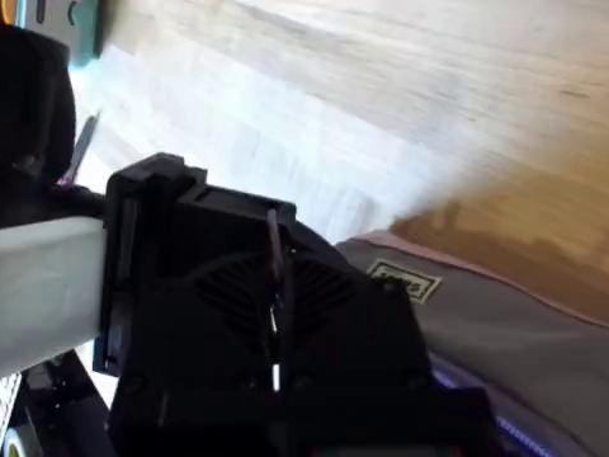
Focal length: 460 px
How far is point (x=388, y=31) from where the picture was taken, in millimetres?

318 mm.

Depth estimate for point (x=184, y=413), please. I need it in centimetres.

9.7 cm.

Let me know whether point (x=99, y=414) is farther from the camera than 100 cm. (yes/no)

No.

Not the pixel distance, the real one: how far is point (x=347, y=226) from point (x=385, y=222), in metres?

0.032 m.

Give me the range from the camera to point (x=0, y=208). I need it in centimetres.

20.5 cm.

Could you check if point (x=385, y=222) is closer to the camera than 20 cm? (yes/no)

No.

